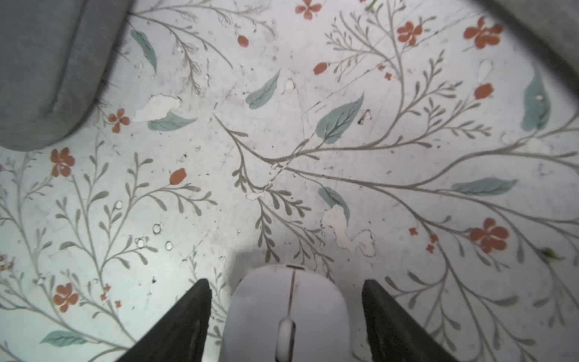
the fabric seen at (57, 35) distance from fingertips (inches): 7
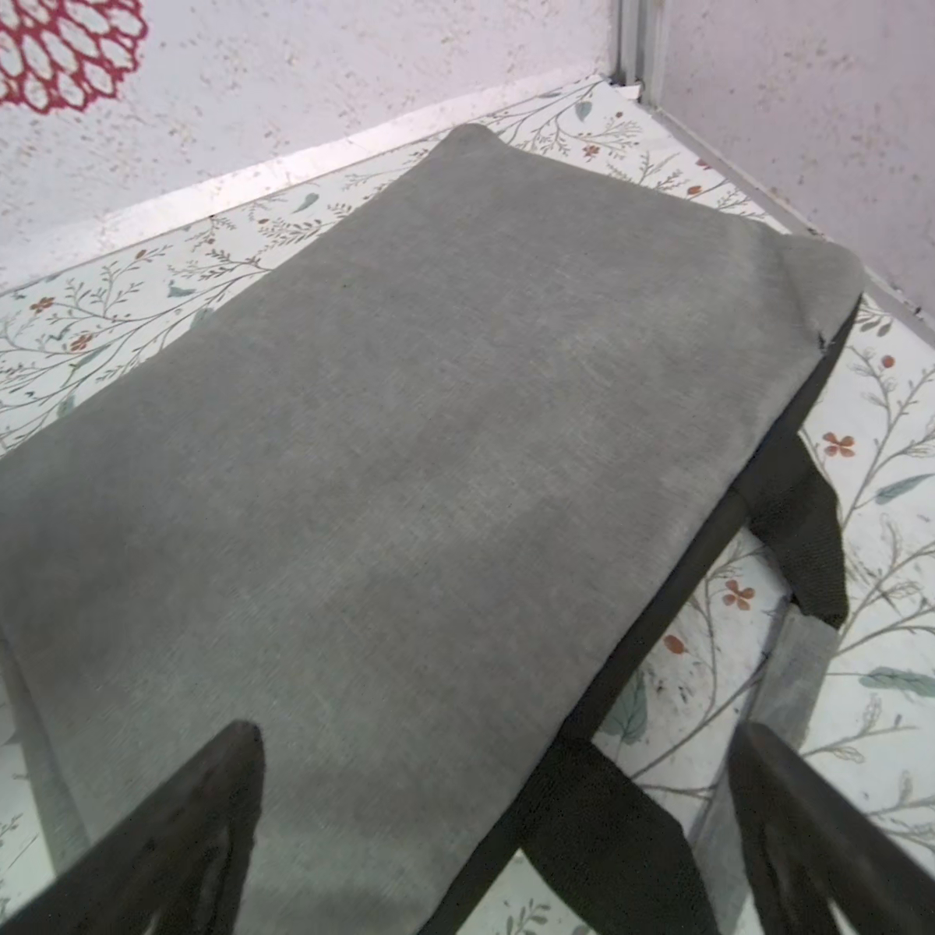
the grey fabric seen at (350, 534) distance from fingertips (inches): 6
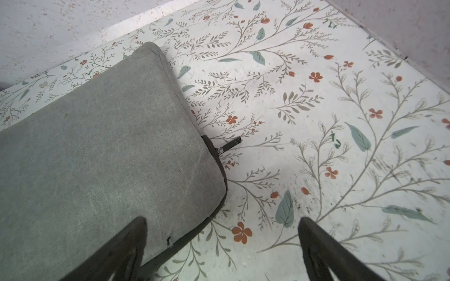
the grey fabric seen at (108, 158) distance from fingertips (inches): 7
